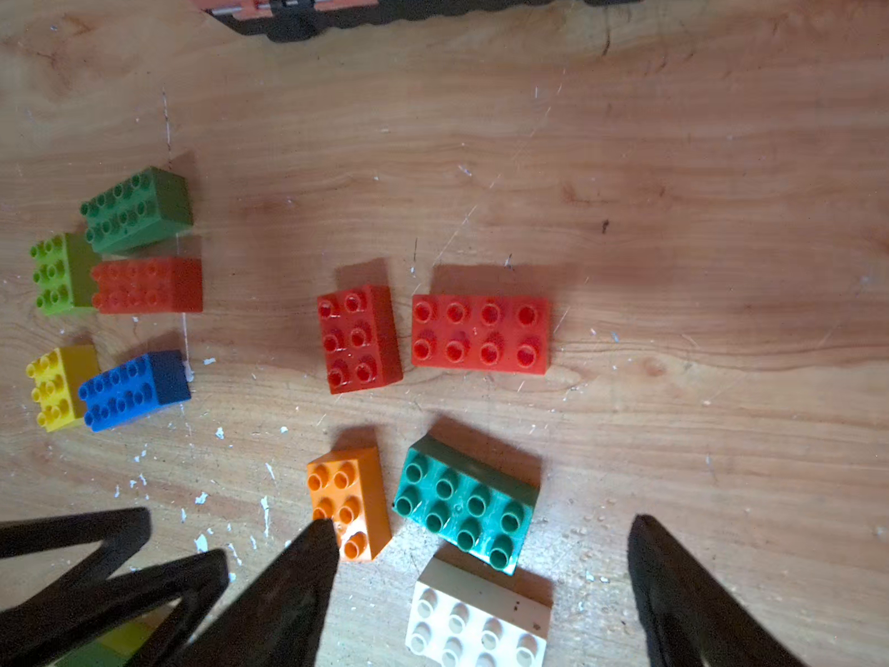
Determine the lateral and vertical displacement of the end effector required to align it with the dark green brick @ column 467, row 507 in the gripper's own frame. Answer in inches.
0.4 inches to the left / 2.1 inches down.
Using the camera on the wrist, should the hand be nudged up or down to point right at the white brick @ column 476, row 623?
Down.
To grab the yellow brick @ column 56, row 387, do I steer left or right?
Left.
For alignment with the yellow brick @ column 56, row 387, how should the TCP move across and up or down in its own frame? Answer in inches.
11.7 inches to the left / 2.5 inches down.
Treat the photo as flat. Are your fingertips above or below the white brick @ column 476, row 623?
Above.
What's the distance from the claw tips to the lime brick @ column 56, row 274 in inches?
13.3 inches.
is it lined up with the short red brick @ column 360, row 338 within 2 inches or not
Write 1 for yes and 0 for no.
0
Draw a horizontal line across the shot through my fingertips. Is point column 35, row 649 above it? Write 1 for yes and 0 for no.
0.
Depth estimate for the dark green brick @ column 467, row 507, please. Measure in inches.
6.6 inches.
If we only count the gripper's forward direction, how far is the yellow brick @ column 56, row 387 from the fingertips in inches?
5.8 inches.
